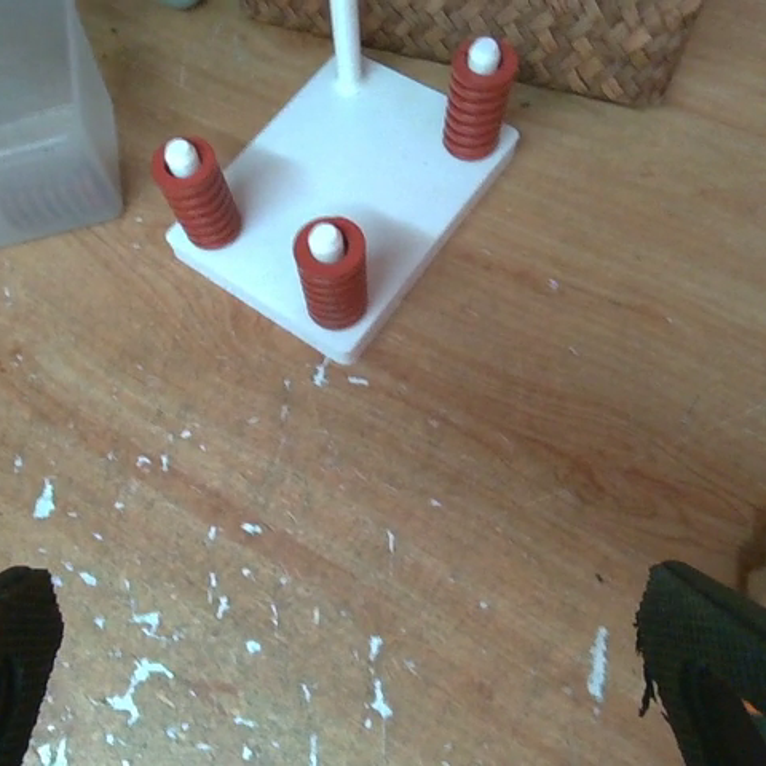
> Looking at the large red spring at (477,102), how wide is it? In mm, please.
Approximately 27 mm.
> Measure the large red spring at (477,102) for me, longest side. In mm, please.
Approximately 59 mm.
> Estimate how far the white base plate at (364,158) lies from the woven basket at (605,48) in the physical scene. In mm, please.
Approximately 132 mm.
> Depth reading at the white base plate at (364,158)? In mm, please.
Approximately 333 mm.
